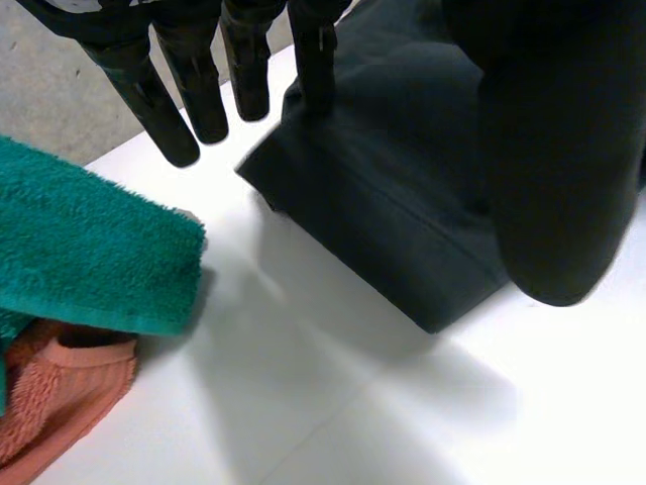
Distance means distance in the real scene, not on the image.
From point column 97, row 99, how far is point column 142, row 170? The distance separating point column 97, row 99 and point column 142, row 170 is roughly 13.2 centimetres.
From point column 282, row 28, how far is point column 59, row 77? The distance separating point column 282, row 28 and point column 59, row 77 is roughly 33.1 centimetres.
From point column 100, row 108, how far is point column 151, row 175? The distance separating point column 100, row 108 and point column 151, row 175 is roughly 14.8 centimetres.
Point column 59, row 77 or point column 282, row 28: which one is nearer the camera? Between point column 59, row 77 and point column 282, row 28, the one closer to the camera is point column 59, row 77.
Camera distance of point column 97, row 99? Along the camera's viewing axis, point column 97, row 99 is 53.5 centimetres out.
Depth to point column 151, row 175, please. Measured from the camera, point column 151, row 175 is 48.9 centimetres away.
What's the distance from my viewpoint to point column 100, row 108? Seen from the camera, point column 100, row 108 lies at a depth of 54.1 centimetres.
